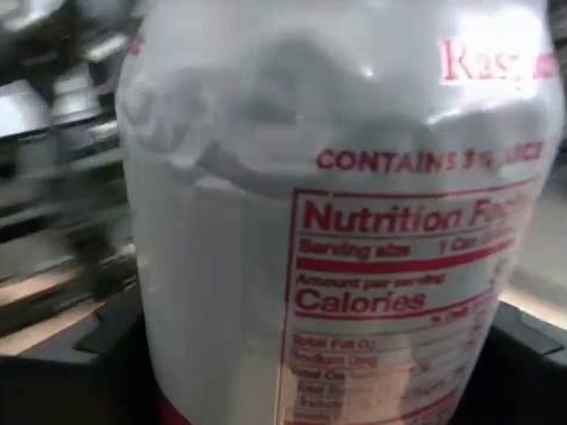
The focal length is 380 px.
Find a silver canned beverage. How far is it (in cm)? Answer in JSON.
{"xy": [341, 124], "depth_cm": 4.7}
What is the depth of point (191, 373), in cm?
6.4
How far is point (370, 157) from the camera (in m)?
0.047
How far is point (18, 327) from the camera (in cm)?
61.1
